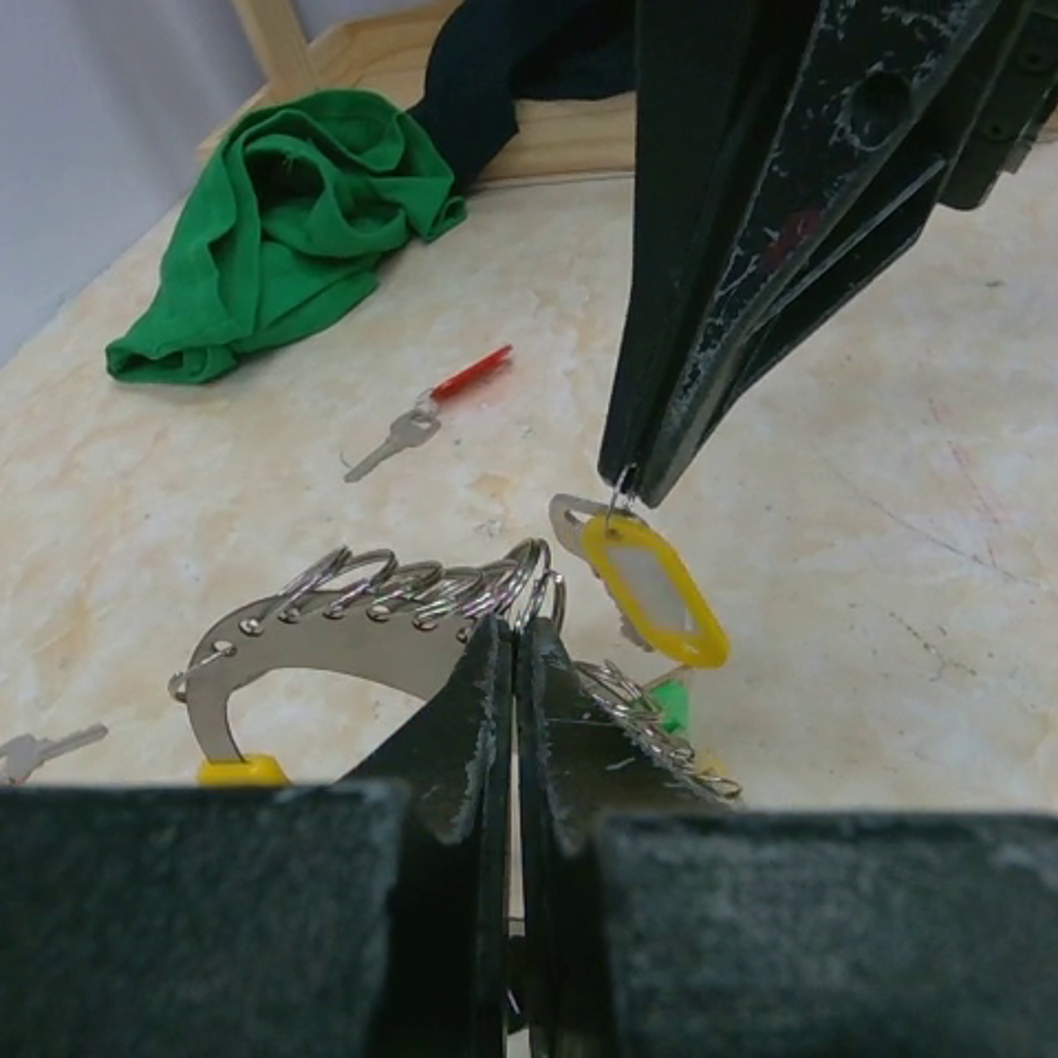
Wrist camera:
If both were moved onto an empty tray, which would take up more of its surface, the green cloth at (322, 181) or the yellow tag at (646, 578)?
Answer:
the green cloth
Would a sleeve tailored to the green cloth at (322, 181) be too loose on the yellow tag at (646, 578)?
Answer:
yes
